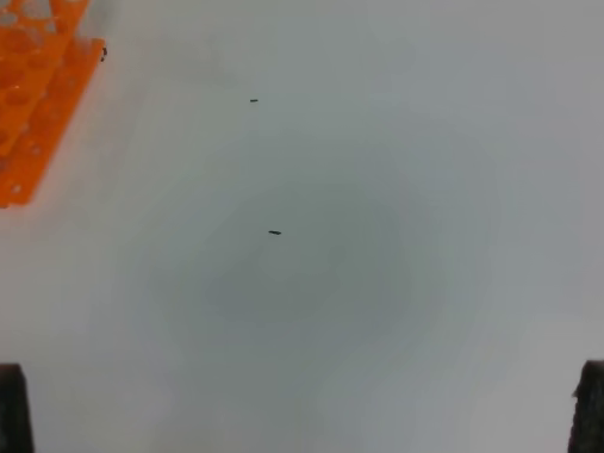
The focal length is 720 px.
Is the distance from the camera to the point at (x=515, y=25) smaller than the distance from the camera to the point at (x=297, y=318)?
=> Nope.
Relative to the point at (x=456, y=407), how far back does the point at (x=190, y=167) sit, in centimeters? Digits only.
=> 9.9
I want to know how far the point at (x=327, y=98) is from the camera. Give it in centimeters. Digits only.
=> 55.5
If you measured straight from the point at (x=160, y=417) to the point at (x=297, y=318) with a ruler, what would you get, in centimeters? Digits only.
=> 9.7
